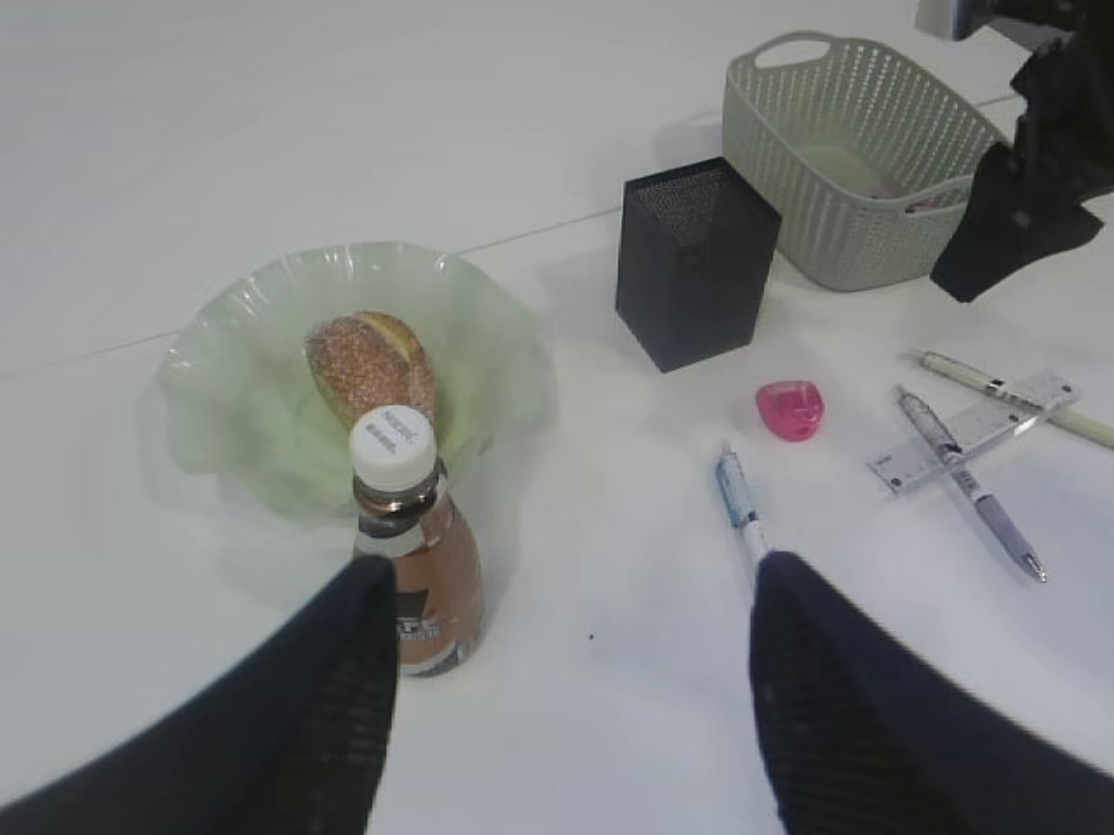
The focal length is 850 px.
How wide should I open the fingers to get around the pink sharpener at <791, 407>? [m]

0.039 m

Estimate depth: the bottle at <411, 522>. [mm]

346 mm

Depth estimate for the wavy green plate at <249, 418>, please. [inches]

20.6 in

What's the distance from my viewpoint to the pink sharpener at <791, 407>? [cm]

53.3 cm

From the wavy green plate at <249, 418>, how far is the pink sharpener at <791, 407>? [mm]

333 mm

